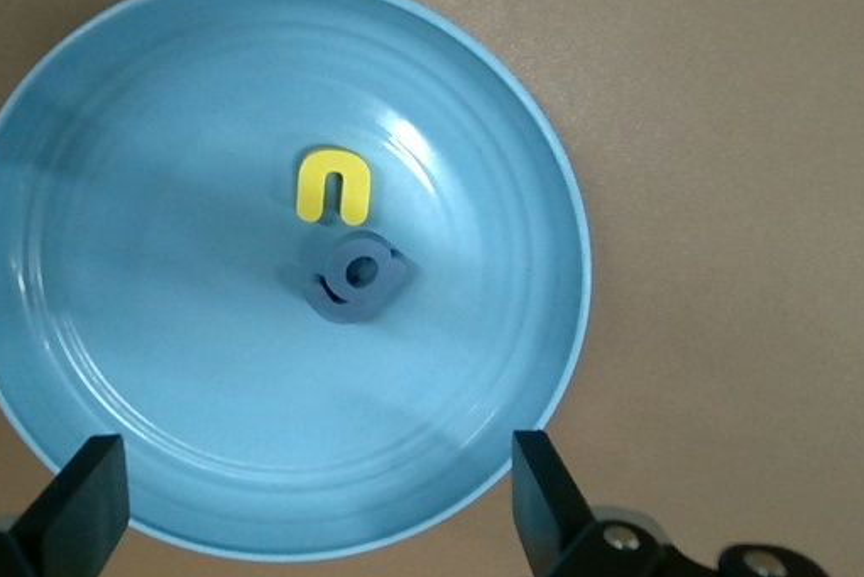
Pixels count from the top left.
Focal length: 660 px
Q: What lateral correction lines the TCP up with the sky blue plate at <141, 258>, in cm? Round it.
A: Left by 6 cm
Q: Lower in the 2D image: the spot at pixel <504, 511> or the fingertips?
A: The spot at pixel <504, 511>
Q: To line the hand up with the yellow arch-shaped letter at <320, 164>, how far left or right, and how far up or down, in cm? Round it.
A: Left by 0 cm / up by 7 cm
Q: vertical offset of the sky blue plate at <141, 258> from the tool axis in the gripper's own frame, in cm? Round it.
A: Up by 3 cm
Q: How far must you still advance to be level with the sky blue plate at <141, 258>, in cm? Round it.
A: 6 cm
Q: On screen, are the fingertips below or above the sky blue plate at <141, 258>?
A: Below
